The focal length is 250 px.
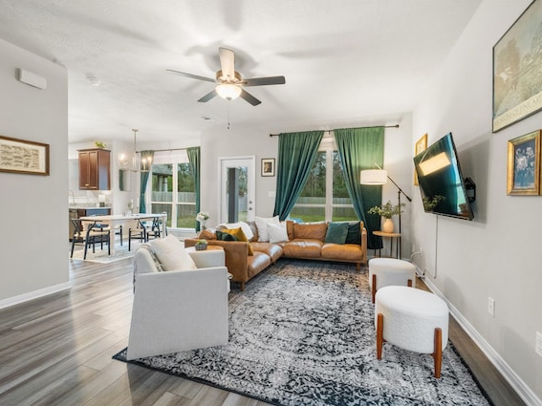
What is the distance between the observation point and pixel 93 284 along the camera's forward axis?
3.41 metres

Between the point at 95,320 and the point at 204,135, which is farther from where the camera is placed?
the point at 204,135

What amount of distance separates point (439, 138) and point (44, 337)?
435 centimetres

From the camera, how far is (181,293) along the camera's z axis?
189cm

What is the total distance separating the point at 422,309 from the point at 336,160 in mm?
3875

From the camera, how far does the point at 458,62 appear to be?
2458 mm

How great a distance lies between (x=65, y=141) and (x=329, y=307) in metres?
3.77

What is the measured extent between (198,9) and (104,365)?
9.22 ft

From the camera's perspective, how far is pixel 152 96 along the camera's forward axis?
408 cm

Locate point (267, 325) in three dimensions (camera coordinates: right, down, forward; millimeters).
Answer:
(-29, 1105, 2293)

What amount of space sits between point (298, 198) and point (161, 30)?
3.70 meters

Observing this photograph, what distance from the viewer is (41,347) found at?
6.58 ft

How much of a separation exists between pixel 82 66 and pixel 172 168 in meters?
4.17

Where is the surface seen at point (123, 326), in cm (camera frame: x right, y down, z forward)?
(-131, 110, 232)

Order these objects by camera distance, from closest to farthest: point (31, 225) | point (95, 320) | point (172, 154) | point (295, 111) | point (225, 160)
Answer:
point (95, 320) < point (31, 225) < point (295, 111) < point (225, 160) < point (172, 154)

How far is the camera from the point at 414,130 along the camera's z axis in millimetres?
4297

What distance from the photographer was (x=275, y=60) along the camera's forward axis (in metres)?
2.91

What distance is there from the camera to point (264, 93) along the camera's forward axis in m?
3.83

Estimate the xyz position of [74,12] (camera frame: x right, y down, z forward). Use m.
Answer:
(-1.69, -1.64, 2.26)

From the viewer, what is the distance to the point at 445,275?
106 inches

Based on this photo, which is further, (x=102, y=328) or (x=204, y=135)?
(x=204, y=135)

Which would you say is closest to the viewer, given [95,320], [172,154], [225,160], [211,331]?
[211,331]

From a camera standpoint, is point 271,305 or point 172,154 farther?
point 172,154
